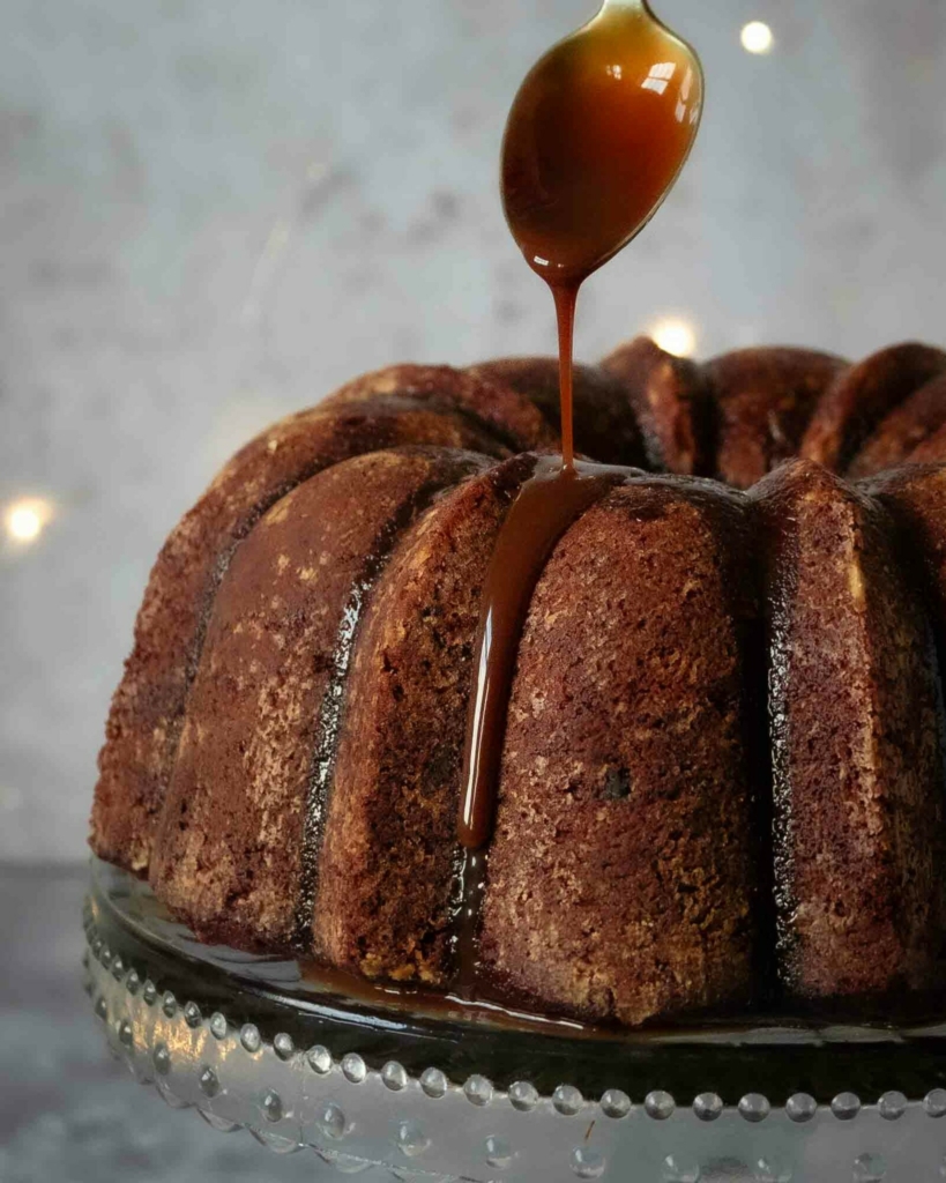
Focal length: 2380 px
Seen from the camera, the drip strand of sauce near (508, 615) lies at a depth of 40.2 cm.
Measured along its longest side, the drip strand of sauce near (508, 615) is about 6.7 cm.
